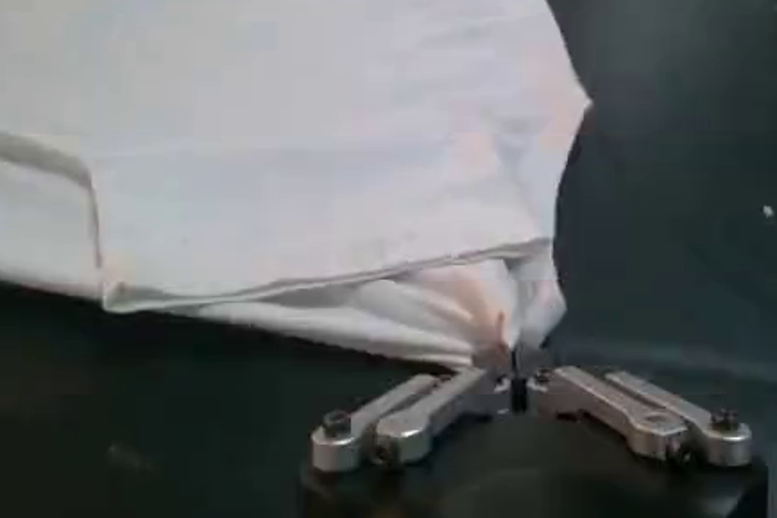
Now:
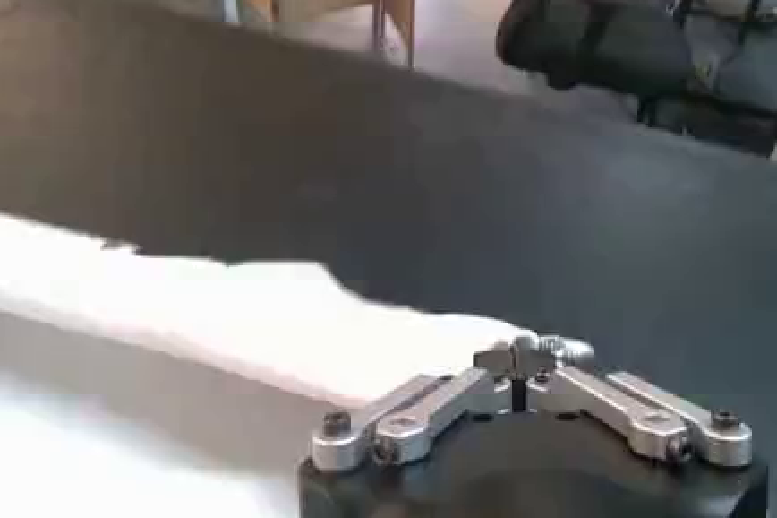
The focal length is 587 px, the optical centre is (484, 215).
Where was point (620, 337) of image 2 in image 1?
[628, 109]
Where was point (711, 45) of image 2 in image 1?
out of view
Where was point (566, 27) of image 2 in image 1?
out of view
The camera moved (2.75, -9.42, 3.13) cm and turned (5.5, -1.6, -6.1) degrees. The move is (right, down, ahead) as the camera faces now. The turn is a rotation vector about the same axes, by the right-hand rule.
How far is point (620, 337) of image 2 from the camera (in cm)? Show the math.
Match in image 1: (628, 109)
Lens distortion: small
Corrected for the turn = (628, 109) rotated by (-5.5, 1.6, 6.1) degrees = (651, 182)
Shift in y = 182 − 337 = -155 px
Pixels from centre = 182 − 215 = -33 px
Depth = (focal length × move down − pixels from centre × move ahead) / shift = (587 × (-9.42) − (-33) × 3.13) / (-155) = (-5529.54 − (-103.29)) / (-155) = -5426.25 / (-155) = 35.0 cm
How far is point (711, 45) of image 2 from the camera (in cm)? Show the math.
Match in image 1: out of view, so can't triangulate
Estimated depth ≈ 297.5 cm
